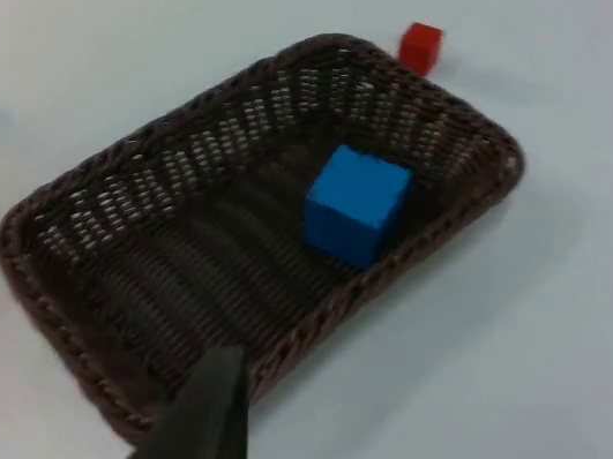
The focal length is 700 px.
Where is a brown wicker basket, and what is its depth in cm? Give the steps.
Location: (82, 264)
Opposite edges: (61, 355), (439, 87)
Apparent span = sqrt((439 - 61)^2 + (355 - 87)^2) = 463 px
Actual span ≈ 29.8 cm
Depth = focal length * actual span / apparent span = 700 * 29.8 / 463 = 45.1 cm
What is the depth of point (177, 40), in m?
0.646
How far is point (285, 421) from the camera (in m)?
0.407
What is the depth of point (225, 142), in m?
0.503
